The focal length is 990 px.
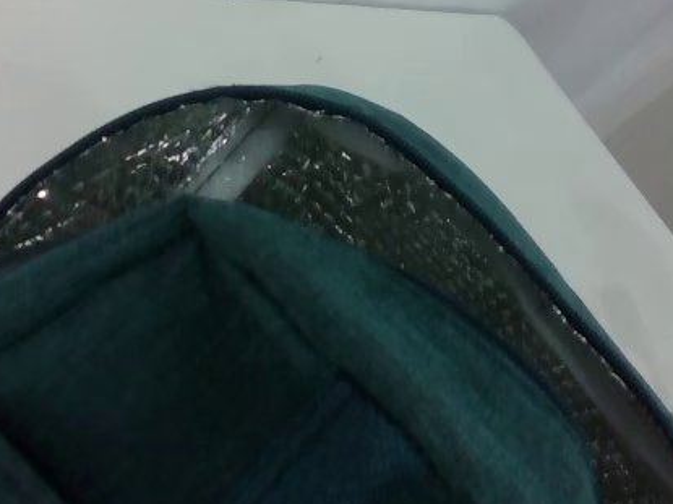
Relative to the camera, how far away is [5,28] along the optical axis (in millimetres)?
455

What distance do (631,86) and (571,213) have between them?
678 millimetres

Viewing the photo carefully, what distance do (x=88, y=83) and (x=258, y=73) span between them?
13.3 cm

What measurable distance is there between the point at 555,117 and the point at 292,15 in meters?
0.312

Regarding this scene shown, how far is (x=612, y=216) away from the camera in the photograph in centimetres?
83.0

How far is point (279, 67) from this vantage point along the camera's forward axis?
0.601 m

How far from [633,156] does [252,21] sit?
1.139 metres

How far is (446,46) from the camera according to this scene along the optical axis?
2.598 ft

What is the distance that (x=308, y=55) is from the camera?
24.91 inches

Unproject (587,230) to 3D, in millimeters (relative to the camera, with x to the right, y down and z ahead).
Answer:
(194, -17, 779)

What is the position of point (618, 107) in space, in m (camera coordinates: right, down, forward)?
(0.414, -0.213, 1.480)

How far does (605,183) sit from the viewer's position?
0.862 metres

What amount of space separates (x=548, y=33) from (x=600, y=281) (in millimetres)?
344

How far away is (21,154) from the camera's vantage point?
0.417m

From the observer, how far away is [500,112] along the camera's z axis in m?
0.791

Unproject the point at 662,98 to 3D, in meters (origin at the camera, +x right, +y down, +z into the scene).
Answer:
(0.506, -0.241, 1.570)

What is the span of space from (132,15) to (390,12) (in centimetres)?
27.8

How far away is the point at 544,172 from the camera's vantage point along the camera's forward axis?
78.4cm
